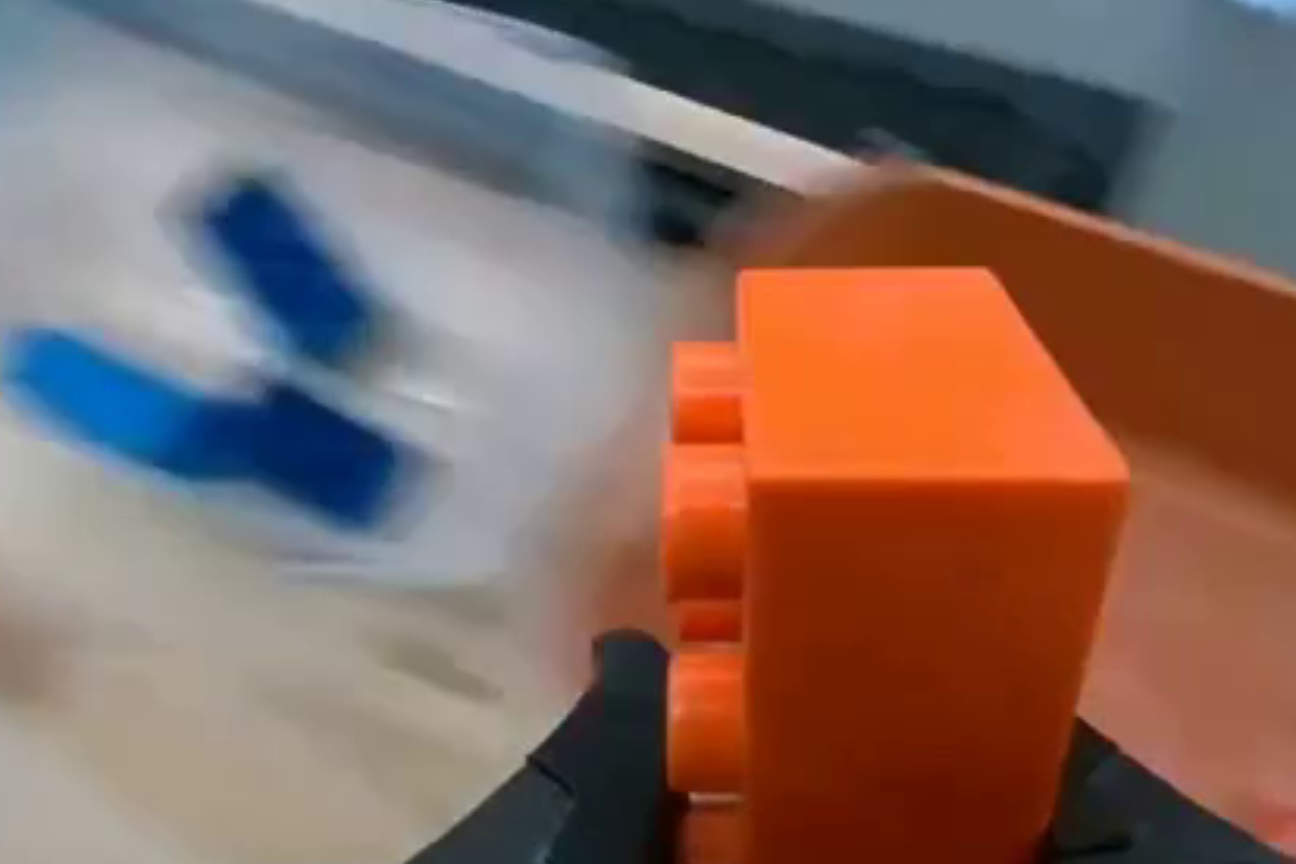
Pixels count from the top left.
- measured depth of the blue block at 302,289: 30.5 cm
- the blue block at 302,289 measured width: 2.8 cm
- longest extent of the blue block at 302,289: 6.5 cm
